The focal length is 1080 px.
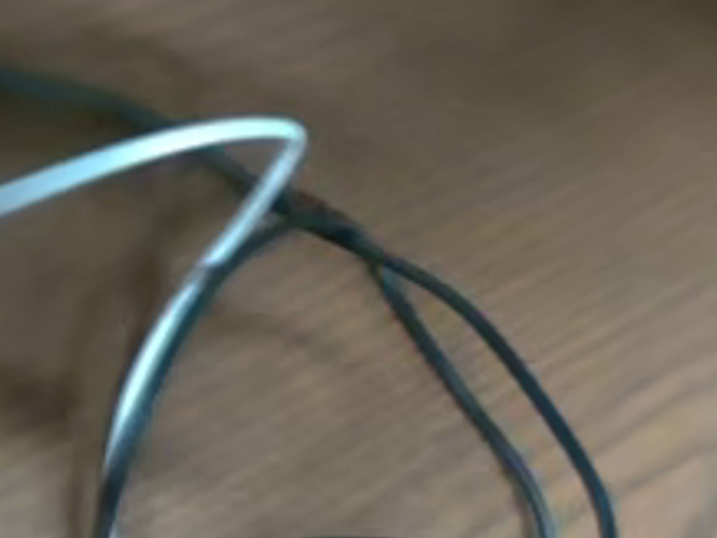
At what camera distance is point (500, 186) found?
275 millimetres

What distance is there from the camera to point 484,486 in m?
0.255

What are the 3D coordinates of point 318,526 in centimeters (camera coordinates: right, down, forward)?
(-0.8, 5.6, 23.5)

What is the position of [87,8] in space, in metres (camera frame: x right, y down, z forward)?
(-0.056, -0.055, 0.239)

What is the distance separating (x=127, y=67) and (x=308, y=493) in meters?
0.100

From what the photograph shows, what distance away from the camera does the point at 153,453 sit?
22.4 centimetres

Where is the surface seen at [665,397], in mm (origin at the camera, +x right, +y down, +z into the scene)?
(84, 35, 284)

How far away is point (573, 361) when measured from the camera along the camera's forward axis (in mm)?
273

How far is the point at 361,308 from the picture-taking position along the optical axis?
0.251m

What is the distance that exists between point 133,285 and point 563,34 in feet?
0.456

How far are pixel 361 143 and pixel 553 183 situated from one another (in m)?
0.056

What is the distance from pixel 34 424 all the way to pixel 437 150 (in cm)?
11.5

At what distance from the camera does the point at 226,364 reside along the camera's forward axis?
235 mm

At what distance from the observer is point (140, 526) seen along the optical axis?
220 millimetres

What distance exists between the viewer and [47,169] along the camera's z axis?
0.747 ft

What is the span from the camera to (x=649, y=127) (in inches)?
11.86

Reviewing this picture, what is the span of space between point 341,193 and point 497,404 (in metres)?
0.064

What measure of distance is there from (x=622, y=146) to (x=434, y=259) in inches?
2.83
